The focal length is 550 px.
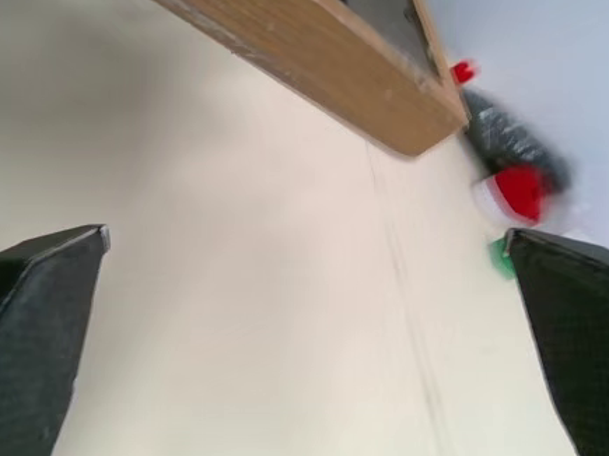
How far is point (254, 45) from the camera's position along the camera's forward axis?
125mm

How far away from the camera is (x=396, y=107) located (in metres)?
0.149

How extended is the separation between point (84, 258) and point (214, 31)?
0.198ft

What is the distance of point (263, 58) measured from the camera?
128mm

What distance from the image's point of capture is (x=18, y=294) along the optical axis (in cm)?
6.6

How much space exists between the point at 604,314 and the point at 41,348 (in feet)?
0.244

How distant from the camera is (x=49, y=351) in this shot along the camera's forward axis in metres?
0.074

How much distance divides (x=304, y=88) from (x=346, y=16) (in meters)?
0.020

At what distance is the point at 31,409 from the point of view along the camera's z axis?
6.9 centimetres

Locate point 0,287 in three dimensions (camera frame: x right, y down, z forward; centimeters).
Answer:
(-3.7, 0.7, 6.6)

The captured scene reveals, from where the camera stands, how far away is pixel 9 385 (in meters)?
0.063

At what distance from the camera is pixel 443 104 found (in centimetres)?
15.1

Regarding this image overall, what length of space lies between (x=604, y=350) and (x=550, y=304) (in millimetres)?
15

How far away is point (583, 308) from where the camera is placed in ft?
0.262

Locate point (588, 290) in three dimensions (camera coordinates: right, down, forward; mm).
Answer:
(39, 9, 79)

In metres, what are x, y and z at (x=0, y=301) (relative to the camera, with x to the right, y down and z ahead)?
(-0.036, 0.009, 0.063)

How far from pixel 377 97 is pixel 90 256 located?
0.086 metres
